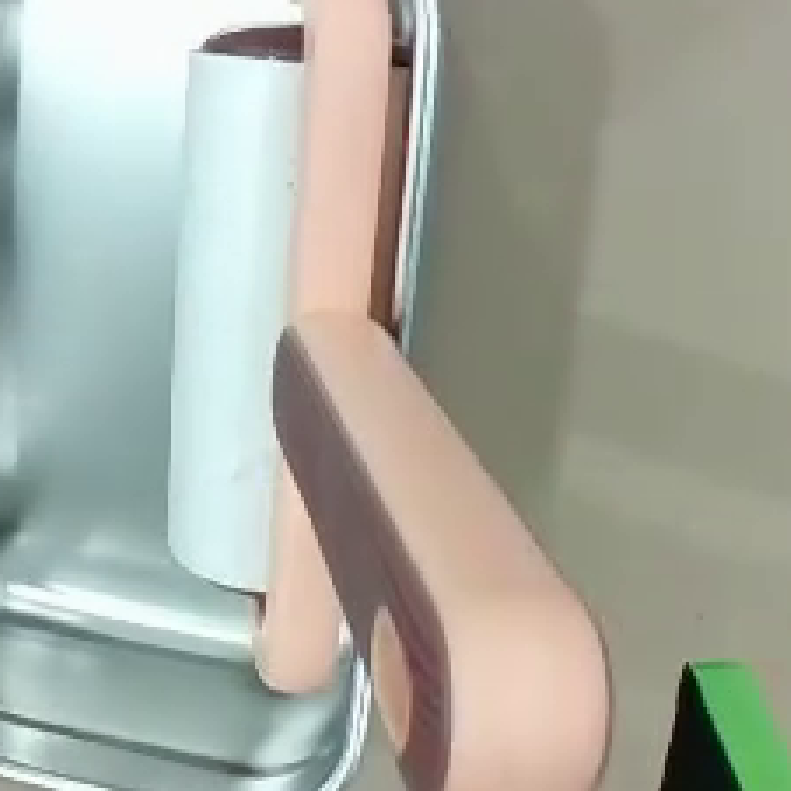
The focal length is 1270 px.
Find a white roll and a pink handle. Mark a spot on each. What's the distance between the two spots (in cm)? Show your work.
White roll: at (243, 103), depth: about 21.5 cm
Pink handle: at (491, 673), depth: about 10.9 cm
Difference across the image: about 7.9 cm
Depth difference = 21.5 - 10.9 = 10.6 cm
Total distance = sqrt(difference across the image^2 + depth difference^2) = sqrt(7.9^2 + 10.6^2) = 13.2 cm
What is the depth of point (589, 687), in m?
0.109
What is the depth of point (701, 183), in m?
0.247
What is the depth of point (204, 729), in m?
0.266
